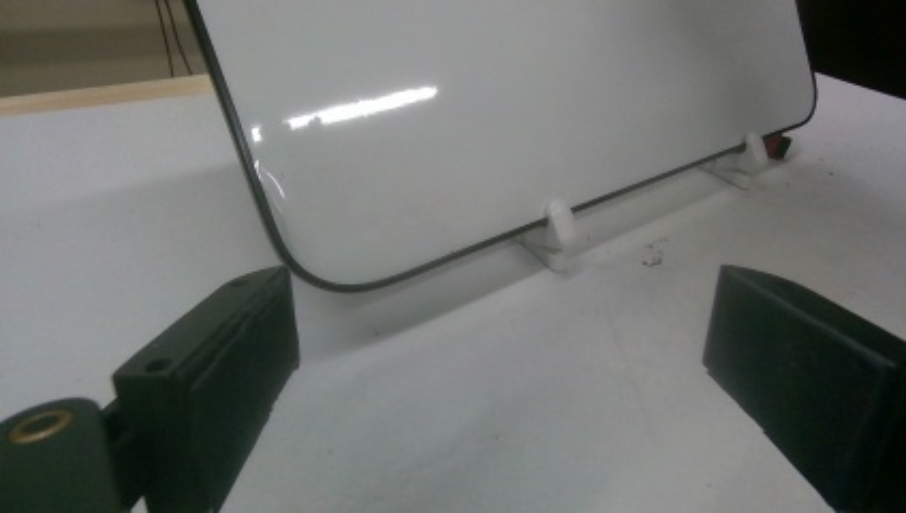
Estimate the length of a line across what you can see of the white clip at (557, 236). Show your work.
Physical size ≈ 2.8 cm
Edges: (538, 259), (573, 218)
Apparent size = sqrt((573 - 538)^2 + (259 - 218)^2) = 54 px
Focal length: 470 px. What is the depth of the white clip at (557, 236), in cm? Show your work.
Depth = focal length * physical size / apparent size = 470 * 2.8 / 54 = 24.4 cm
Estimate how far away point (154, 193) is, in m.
0.26
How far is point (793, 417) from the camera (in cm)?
7.6
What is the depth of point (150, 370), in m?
0.06
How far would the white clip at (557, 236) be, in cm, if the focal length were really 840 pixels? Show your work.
Depth = focal length * physical size / apparent size = 840 * 2.8 / 54 = 43.6 cm
